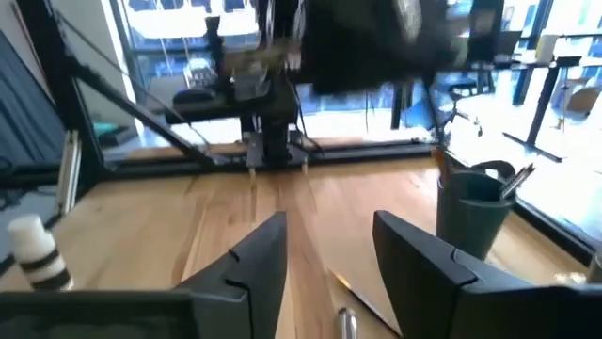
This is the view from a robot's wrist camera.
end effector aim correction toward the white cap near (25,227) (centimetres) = 30 left / 11 down
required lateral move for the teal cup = right
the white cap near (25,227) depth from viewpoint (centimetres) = 31
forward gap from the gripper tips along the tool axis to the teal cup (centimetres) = 19
